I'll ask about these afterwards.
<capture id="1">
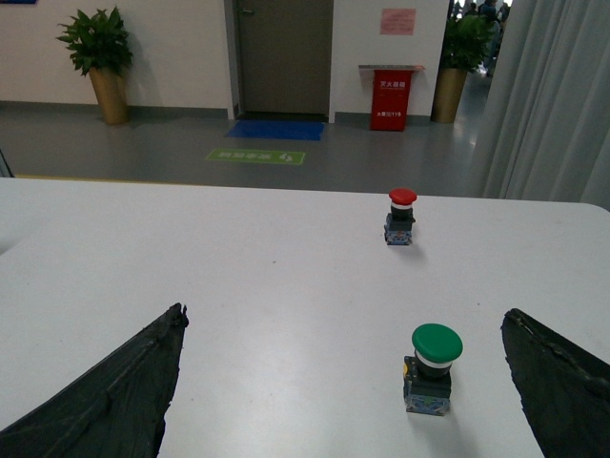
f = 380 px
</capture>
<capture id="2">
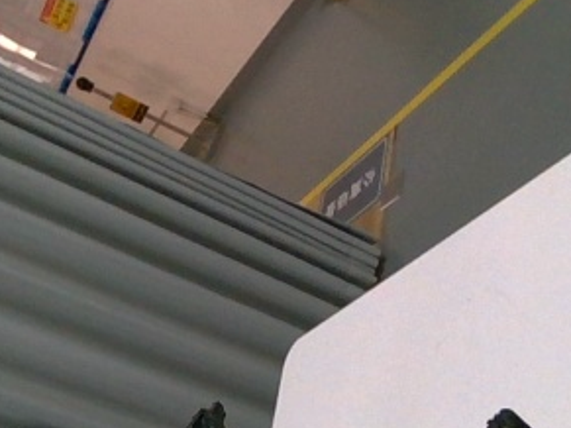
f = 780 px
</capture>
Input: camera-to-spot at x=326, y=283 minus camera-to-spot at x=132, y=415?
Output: approximately 38.0 centimeters
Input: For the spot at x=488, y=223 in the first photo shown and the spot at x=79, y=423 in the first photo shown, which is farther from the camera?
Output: the spot at x=488, y=223 in the first photo shown
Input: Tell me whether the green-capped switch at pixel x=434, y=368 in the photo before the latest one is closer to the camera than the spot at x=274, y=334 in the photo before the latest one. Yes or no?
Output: yes
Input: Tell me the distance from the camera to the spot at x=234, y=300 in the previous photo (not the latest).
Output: approximately 44.3 centimeters
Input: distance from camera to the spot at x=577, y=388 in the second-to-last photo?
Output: approximately 7.5 centimeters
